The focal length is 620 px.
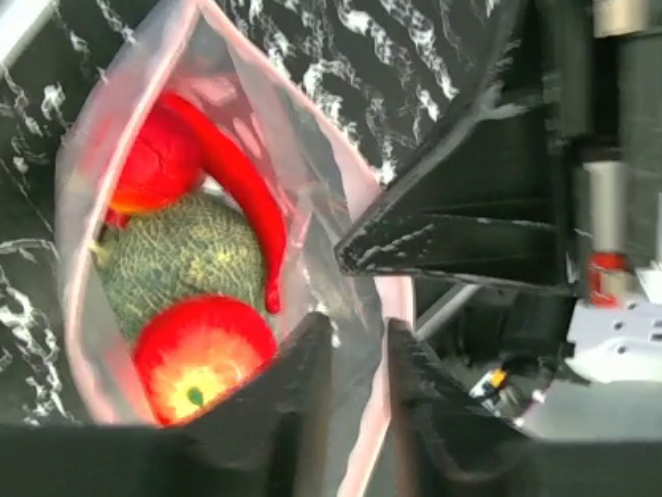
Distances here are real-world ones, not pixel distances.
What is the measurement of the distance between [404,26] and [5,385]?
0.471 meters

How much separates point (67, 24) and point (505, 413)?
0.525 metres

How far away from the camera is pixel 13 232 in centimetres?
44.2

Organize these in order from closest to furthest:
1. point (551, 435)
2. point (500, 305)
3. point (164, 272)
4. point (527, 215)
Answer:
point (527, 215) < point (164, 272) < point (500, 305) < point (551, 435)

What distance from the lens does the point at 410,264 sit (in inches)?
8.57

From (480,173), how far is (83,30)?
39.5 centimetres

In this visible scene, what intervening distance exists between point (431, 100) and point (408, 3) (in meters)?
0.101

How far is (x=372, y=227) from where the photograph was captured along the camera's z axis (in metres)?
0.213

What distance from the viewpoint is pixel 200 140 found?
38.3cm

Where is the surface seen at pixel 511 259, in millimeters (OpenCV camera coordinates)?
(61, 4, 204)

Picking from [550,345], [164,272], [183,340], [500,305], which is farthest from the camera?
[500,305]

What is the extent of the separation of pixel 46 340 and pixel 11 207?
0.096m

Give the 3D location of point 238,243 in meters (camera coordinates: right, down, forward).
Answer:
(-0.057, -0.003, 0.391)

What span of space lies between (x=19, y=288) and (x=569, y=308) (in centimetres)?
40.8

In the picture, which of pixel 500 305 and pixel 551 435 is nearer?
pixel 500 305

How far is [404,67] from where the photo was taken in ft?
2.008

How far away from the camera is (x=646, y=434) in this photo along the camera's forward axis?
72.2cm

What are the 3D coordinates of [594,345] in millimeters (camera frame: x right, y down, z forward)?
(196, 72, 447)

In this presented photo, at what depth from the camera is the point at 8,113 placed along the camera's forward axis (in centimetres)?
44.8

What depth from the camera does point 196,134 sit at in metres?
0.379

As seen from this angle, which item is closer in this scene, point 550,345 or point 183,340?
point 183,340

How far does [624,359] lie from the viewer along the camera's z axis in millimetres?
433

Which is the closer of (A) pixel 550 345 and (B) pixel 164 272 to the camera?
(B) pixel 164 272
